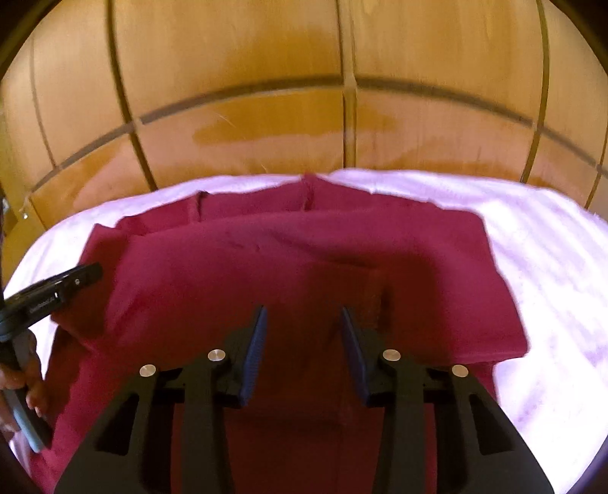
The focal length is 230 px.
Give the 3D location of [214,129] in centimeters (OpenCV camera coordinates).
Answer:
(-14.6, -19.8, 31.6)

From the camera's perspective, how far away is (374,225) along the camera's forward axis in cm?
18.2

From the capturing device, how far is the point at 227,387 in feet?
0.210

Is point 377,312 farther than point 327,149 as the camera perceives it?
No

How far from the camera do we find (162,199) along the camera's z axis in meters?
0.304

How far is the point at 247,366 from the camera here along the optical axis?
0.076 meters

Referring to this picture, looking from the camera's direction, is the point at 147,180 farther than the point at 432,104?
Yes

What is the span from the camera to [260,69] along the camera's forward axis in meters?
0.248

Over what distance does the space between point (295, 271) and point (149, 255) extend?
0.479 ft

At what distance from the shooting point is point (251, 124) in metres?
0.312

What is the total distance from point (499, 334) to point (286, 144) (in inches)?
13.97

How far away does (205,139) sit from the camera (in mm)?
327

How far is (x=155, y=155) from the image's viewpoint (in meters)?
0.343

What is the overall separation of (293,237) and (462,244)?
0.143 m

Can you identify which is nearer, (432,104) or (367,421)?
(367,421)

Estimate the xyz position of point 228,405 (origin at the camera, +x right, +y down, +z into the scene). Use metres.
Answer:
(-0.026, 0.051, 0.063)

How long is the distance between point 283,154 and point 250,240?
216 millimetres

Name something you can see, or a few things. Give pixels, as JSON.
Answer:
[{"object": "pink bedspread", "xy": [532, 247]}]
